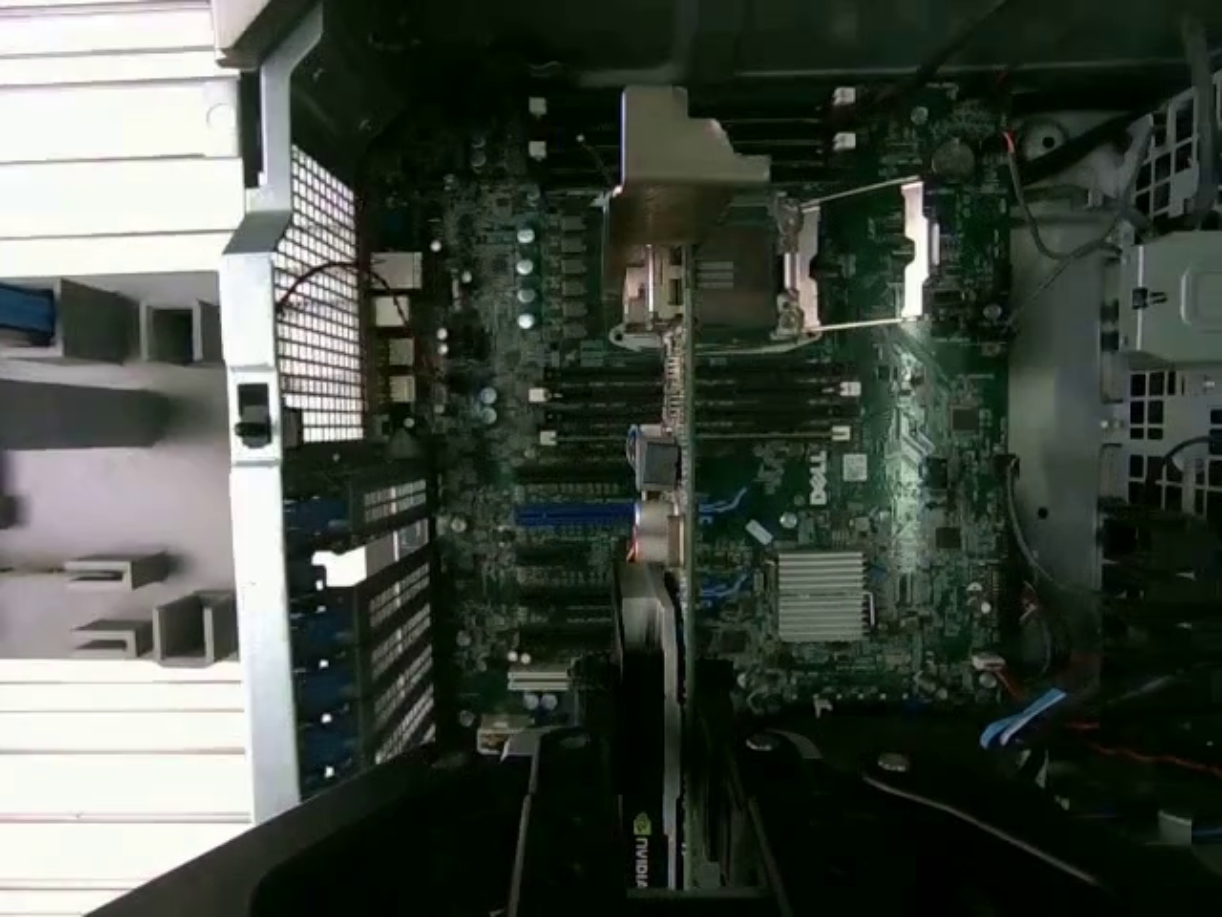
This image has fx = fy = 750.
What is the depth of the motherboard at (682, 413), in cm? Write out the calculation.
Actual size ≈ 29.7 cm
Endpoints: (396, 426), (1004, 399)
Size in pixels = sqrt((1004 - 396)^2 + (426 - 399)^2) = 609 px
Distance from the camera = focal length * actual size / size in pixels = 750 * 29.7 / 609 = 36.6 cm
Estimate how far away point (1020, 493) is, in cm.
37.8
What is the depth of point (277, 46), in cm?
23.7
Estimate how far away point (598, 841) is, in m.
0.081
